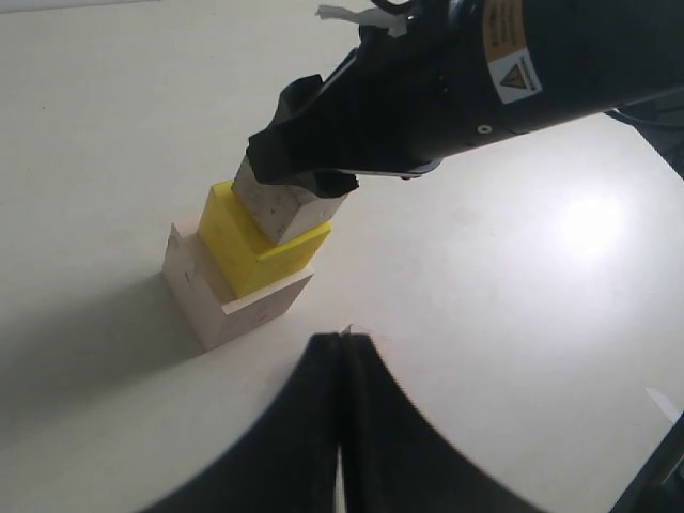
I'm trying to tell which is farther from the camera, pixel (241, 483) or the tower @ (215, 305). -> The tower @ (215, 305).
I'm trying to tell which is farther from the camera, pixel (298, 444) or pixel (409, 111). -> Pixel (409, 111).
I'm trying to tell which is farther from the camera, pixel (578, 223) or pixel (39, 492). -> Pixel (578, 223).
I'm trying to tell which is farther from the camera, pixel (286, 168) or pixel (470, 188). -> Pixel (470, 188).
